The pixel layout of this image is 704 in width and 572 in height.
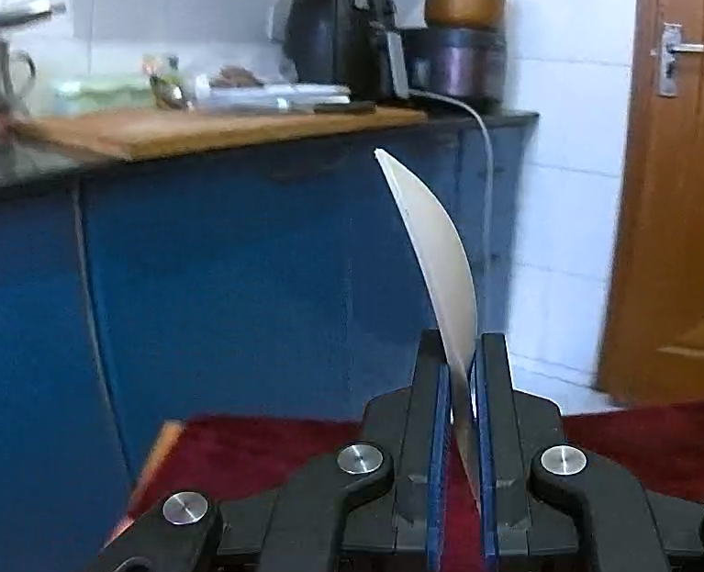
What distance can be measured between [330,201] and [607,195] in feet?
2.894

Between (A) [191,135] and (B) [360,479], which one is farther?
(A) [191,135]

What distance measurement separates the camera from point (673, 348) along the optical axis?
4.358ft

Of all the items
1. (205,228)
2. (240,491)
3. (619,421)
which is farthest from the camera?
(205,228)

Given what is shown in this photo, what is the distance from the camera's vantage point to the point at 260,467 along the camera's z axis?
41.6 cm

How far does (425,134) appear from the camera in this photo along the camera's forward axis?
41.84 inches

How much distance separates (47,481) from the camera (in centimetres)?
58.3

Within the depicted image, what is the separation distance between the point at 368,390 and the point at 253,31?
0.870 m

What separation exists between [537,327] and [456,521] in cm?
137.3

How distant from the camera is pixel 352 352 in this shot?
3.433 feet

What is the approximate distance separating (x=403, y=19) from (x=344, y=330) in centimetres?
108.8

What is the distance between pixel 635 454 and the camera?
0.408m

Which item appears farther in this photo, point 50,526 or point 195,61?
point 195,61

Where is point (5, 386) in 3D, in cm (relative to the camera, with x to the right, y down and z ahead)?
(-37.8, 12.0, 52.6)

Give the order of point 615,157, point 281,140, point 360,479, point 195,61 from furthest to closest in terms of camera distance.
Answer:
point 615,157 > point 195,61 > point 281,140 > point 360,479

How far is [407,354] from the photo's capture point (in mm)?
1223

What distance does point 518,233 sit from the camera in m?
1.597

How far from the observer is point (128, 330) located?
25.53 inches

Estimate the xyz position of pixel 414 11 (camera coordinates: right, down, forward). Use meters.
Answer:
(0.169, -0.831, 1.578)

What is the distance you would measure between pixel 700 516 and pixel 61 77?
3.748 ft

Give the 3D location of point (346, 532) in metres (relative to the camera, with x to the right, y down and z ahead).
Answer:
(-0.002, 0.035, 0.075)

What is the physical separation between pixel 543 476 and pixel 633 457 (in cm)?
39.8

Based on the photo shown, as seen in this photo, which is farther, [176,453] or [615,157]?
[615,157]
